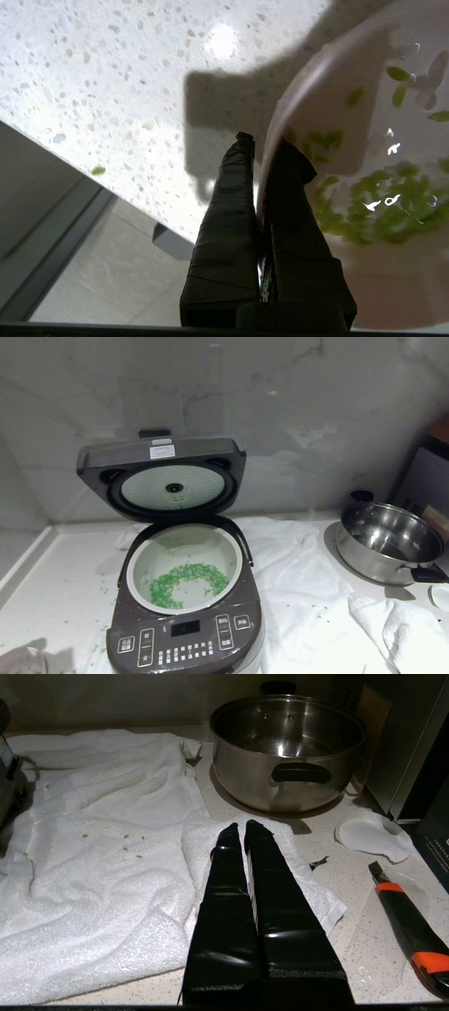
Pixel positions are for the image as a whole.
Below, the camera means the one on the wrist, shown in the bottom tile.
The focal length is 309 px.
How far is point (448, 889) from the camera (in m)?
0.400
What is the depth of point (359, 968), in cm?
32.4
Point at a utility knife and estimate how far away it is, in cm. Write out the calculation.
Location: (420, 940)
Edges: (401, 946), (429, 925)
Size in pixels = √((429 - 401)² + (946 - 925)²) = 35 px
True size ≈ 3.8 cm
Distance = focal length · true size / size in pixels = 309 · 3.8 / 35 = 33.5 cm
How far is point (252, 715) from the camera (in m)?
0.590
